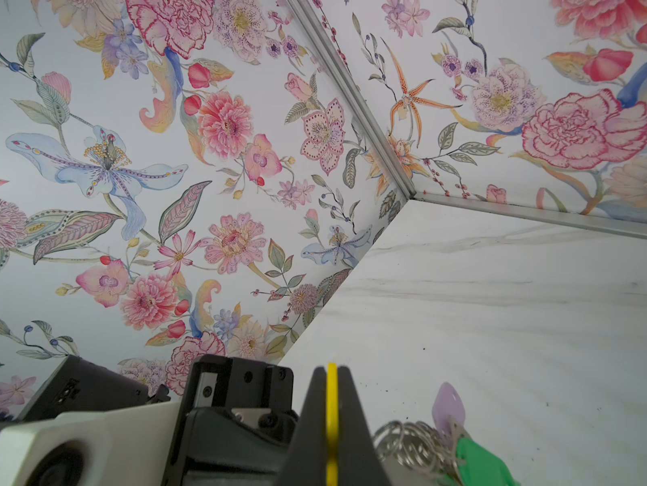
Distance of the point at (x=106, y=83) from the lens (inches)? 19.6 in
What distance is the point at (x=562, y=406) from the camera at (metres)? 0.353 m
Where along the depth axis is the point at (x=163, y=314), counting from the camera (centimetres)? 64.2 cm
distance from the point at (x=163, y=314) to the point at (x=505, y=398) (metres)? 0.681 m
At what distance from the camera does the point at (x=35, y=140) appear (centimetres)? 47.8 cm
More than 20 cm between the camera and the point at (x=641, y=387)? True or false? True
